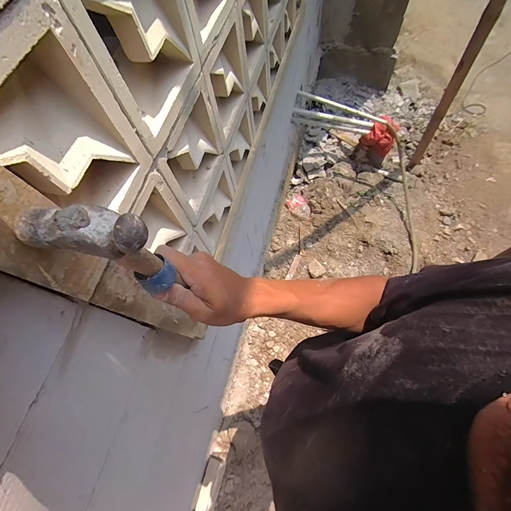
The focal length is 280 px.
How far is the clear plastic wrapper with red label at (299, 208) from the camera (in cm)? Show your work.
Endpoints: (293, 196), (306, 219)
True size ~ 15.7 cm
Size in pixels = sqrt((306 - 293)**2 + (219 - 196)**2) = 26 px
Distance from the camera = focal length * true size / size in pixels = 280 * 15.7 / 26 = 169.1 cm
